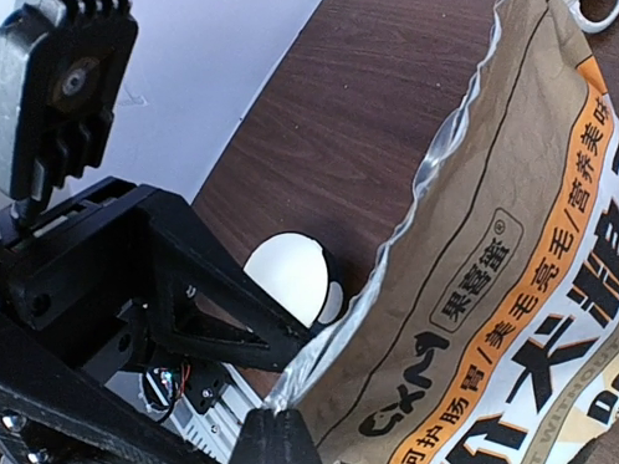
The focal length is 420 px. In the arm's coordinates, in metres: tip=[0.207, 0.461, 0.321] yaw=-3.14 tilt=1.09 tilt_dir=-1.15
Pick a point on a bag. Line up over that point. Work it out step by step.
Bag: at (487, 352)
Spot straight below the gripper: (339, 423)
Offset right in the image ≈ 0.040 m
Offset up in the image ≈ 0.018 m
Image right, in the arm's axes = (cos(yaw), sin(yaw)) = (cos(-3.14), sin(-3.14)) = (-1.000, -0.002)
Image up, in the arm's axes = (-sin(yaw), cos(yaw)) = (0.002, -1.000)
Move = offset right · image right + offset up · image up = 0.040 · (-1.000, -0.002) + 0.018 · (0.002, -1.000) = (-0.040, -0.018) m
Goal = tip + move = (0.207, 0.461) + (-0.040, -0.018) = (0.167, 0.443) m
Length of the move = √((-0.040)² + (-0.018)²) = 0.044 m
Already lined up (within 0.02 m)? 0.044 ≥ 0.02, so no
